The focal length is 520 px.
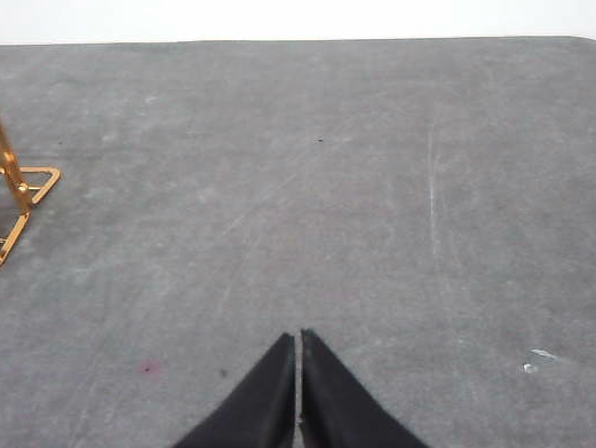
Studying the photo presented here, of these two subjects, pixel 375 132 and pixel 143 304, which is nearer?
pixel 143 304

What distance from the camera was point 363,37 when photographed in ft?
2.201

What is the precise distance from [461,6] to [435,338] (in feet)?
1.711

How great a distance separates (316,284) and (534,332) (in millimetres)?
117

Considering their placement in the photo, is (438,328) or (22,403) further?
(438,328)

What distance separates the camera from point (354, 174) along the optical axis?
0.399 meters

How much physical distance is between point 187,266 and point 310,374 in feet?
0.729

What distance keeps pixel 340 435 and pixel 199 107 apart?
18.20 inches

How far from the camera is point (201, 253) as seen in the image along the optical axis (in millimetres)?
322

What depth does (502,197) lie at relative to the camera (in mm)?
369

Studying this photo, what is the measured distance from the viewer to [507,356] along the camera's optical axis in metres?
0.256

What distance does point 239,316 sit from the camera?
279mm

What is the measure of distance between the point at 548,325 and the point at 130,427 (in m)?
0.212

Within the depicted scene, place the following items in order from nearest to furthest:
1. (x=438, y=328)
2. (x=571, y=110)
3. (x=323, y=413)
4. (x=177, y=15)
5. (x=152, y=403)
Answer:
1. (x=323, y=413)
2. (x=152, y=403)
3. (x=438, y=328)
4. (x=571, y=110)
5. (x=177, y=15)

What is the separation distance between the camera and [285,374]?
10.2 cm

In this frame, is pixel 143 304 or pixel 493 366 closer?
pixel 493 366

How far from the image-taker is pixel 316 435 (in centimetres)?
9.4

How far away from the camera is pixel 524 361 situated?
0.253m

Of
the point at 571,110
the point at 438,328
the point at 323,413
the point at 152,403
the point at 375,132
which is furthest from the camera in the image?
the point at 571,110

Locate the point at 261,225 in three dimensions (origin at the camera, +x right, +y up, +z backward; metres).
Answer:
(-0.025, -0.001, -0.347)

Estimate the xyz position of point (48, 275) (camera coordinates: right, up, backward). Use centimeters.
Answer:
(-14.8, -3.1, -30.8)

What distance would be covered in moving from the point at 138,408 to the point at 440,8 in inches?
23.55

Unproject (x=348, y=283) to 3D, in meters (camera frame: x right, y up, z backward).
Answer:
(0.029, -0.035, -0.299)
